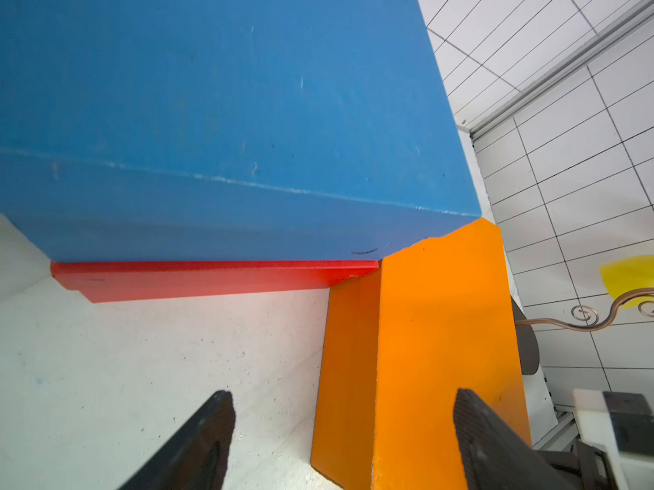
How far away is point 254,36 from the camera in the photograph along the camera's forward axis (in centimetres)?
13.1

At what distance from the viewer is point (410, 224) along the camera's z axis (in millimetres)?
186

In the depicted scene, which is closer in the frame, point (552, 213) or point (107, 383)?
point (107, 383)

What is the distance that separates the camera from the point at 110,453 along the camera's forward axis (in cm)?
23.4

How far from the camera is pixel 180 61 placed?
0.108 metres

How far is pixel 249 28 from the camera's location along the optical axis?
0.131 metres

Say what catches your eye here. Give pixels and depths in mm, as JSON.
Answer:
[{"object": "orange box", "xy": [440, 340], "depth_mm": 311}]

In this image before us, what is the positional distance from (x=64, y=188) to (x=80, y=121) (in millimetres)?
24

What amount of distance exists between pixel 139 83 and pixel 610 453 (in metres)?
0.361

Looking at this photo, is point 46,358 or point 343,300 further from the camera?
point 343,300

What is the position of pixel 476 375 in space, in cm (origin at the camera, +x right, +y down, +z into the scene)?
(18.0, 14.6, 32.7)

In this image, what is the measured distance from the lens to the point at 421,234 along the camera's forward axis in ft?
0.696

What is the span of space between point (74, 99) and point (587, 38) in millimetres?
899

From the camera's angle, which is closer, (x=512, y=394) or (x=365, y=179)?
(x=365, y=179)

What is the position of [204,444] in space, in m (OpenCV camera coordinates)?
(-0.034, 0.052, 0.077)

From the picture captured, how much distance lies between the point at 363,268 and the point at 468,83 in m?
0.624

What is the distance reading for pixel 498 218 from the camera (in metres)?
0.765

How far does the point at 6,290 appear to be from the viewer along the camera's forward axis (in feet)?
0.759
